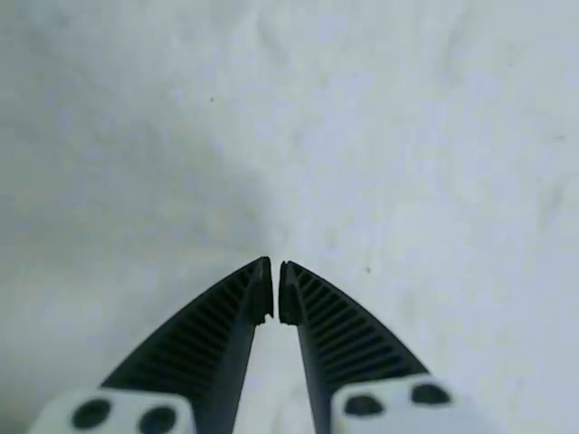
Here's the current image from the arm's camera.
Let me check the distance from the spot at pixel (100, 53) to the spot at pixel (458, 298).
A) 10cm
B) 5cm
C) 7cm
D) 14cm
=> D
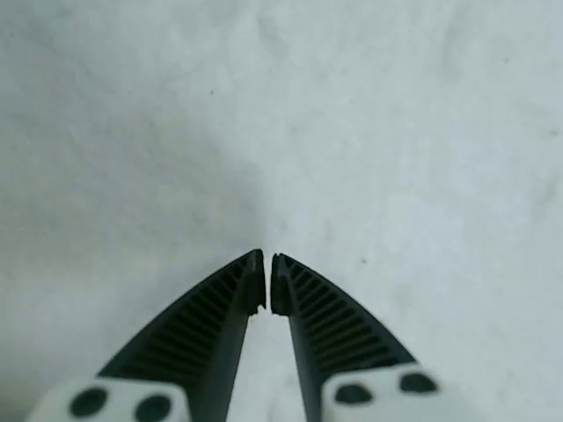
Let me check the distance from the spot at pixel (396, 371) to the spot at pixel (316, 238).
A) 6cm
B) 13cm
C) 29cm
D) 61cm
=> A
